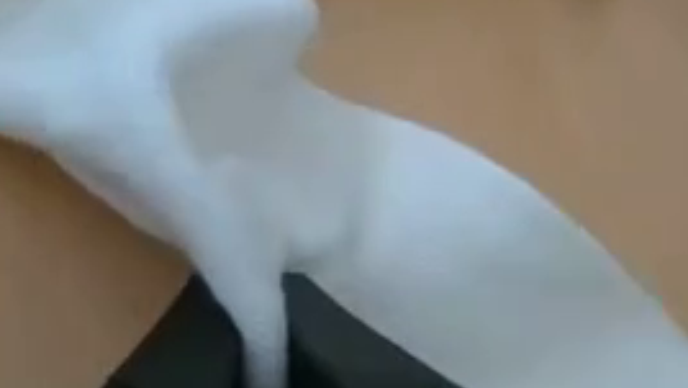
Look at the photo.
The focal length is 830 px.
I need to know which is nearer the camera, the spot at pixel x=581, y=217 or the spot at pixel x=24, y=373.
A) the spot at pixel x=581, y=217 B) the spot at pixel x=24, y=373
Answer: B
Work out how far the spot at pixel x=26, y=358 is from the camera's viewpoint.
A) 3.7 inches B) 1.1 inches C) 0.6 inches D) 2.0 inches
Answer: A
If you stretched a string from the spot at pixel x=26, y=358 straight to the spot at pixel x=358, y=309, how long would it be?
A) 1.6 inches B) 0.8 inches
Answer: A
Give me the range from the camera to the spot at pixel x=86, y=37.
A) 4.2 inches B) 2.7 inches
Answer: A
